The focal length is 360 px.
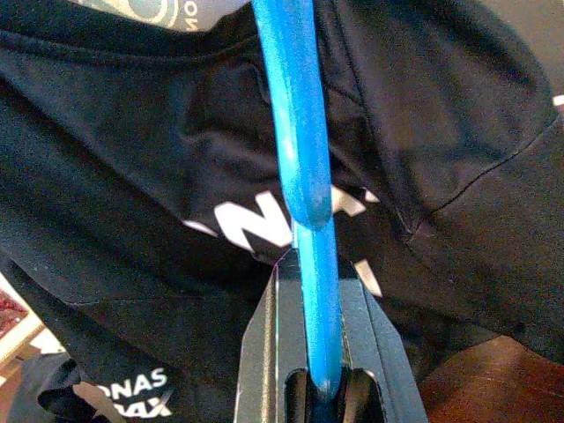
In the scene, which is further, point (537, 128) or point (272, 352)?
point (537, 128)

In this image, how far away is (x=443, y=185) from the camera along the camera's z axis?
0.113 metres

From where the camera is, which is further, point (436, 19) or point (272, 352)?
point (436, 19)

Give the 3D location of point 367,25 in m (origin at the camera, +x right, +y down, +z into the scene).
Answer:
(0.024, -0.052, 0.102)

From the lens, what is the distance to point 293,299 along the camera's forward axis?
0.216 ft

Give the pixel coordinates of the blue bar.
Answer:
[304,175]

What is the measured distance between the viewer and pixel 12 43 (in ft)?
0.351

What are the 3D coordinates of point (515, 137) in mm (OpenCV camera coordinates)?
(70, -20, 106)

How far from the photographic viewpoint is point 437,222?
119 millimetres

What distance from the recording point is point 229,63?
0.122 m

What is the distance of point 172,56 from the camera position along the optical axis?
11.8 cm

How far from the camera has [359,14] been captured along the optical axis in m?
0.103

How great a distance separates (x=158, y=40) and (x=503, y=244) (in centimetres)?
13.7

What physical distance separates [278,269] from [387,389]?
0.094 ft

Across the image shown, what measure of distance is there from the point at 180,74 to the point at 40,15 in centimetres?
4.2

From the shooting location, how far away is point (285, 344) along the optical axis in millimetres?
63

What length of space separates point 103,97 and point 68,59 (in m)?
0.014
